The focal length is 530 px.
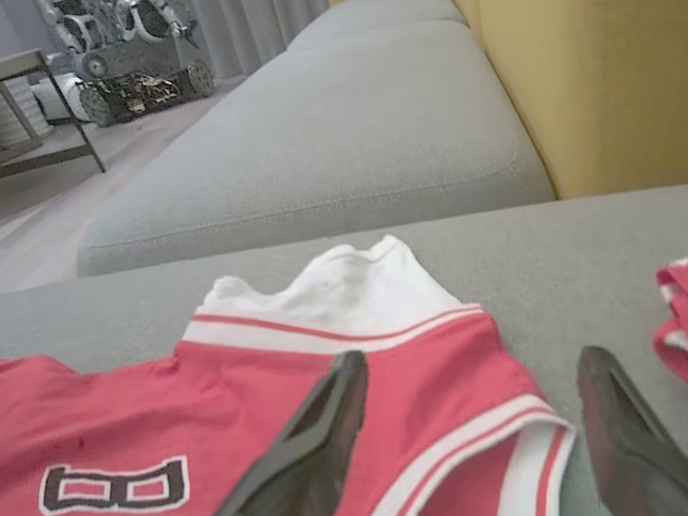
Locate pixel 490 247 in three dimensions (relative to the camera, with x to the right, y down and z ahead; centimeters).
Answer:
(9.2, -0.8, 32.7)

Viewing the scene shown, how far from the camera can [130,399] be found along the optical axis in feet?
0.870

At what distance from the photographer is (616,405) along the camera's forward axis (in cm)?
8.0

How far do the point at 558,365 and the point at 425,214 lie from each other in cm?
36.6

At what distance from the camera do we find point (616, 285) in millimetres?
250

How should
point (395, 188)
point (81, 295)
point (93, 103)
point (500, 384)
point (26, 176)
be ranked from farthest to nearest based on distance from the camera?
1. point (93, 103)
2. point (26, 176)
3. point (395, 188)
4. point (81, 295)
5. point (500, 384)

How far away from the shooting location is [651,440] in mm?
71

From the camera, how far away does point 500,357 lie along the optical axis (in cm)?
21.9

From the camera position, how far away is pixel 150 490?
21.4 cm

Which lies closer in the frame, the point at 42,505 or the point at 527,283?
the point at 42,505

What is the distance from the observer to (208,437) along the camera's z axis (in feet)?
0.761

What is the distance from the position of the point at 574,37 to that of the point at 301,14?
11.205 ft

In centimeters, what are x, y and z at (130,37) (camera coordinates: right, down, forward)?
(-112.1, -117.9, 330.9)

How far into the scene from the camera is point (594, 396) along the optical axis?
3.35 inches

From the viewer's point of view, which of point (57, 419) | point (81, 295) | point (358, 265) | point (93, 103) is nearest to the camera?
point (57, 419)

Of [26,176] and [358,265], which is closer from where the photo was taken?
[358,265]

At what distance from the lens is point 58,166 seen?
266.0 centimetres

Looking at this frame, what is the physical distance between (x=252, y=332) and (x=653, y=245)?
0.225 m

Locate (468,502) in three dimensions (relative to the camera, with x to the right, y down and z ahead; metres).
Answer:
(0.041, 0.084, 0.168)

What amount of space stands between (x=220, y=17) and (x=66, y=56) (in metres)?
0.885

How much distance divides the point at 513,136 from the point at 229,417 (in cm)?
50.7

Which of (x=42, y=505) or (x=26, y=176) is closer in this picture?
(x=42, y=505)

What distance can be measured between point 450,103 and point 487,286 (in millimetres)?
509
